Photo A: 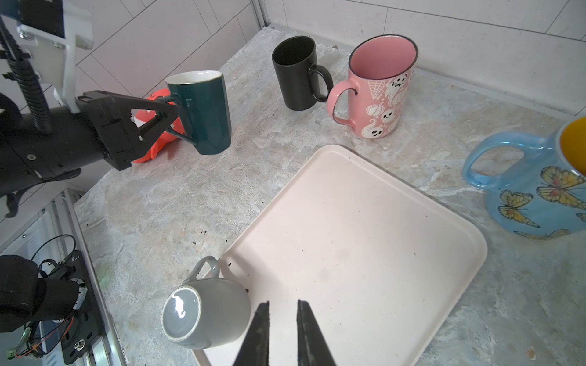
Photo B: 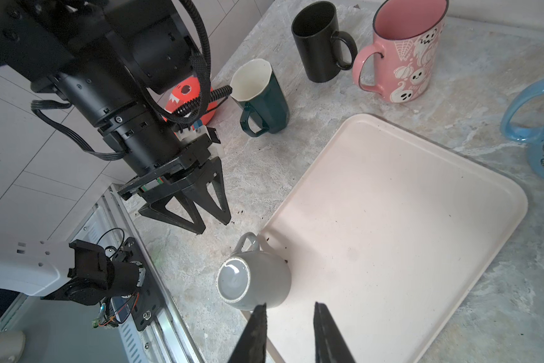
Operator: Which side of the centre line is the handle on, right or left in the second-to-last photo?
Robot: right
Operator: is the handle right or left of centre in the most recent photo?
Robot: right
